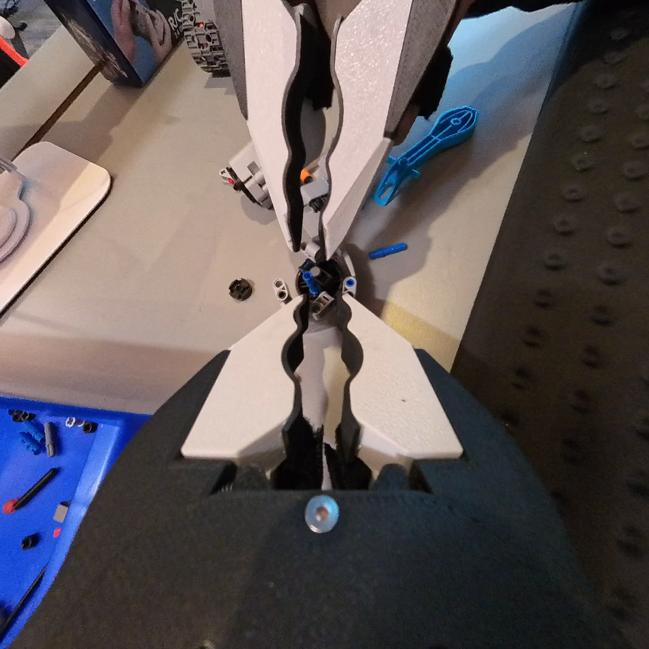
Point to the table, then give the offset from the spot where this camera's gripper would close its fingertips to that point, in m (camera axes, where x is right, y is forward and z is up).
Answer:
(147,245), offset (-0.150, 0.079, 0.051)

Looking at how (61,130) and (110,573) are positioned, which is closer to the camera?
(110,573)

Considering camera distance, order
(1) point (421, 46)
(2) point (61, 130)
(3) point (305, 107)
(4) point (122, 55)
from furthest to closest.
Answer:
(2) point (61, 130) > (4) point (122, 55) > (3) point (305, 107) > (1) point (421, 46)

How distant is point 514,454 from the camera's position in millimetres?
63

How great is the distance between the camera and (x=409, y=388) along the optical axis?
0.080m

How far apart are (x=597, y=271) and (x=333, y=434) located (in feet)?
0.519

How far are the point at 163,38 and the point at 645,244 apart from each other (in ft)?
1.591

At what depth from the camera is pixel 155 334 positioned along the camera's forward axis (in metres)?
0.200

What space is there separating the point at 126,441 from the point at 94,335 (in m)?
0.130

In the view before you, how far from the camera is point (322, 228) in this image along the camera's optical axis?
0.139 meters

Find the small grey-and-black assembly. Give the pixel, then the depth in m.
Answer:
(322,277), 0.153 m

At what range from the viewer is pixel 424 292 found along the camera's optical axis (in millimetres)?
170

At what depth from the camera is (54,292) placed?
0.235 meters

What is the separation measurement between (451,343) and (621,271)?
0.275 feet

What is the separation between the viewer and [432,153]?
19.1 centimetres

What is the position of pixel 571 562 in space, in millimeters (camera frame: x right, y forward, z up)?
(42, 46, -41)

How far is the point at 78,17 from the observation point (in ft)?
0.857

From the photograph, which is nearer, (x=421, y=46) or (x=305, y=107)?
(x=421, y=46)

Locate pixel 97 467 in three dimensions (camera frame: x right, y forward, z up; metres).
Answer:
(-0.100, 0.119, -0.063)
